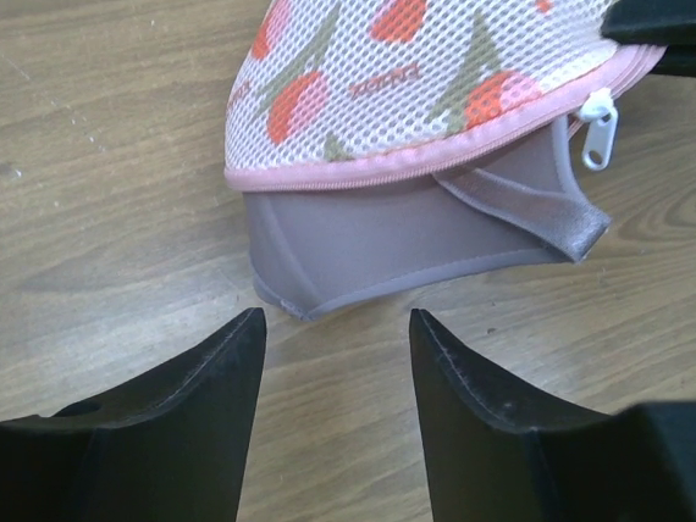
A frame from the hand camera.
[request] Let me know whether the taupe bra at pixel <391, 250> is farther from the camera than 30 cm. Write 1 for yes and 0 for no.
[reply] 0
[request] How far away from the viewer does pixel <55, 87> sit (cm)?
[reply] Close to 23.6 cm.
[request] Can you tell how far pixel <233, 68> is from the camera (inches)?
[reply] 9.7 in or so.
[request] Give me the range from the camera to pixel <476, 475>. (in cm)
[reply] Around 6.6 cm.
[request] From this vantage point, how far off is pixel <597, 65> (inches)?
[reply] I'd say 5.2 in.
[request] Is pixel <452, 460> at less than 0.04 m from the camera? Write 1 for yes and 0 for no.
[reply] 0
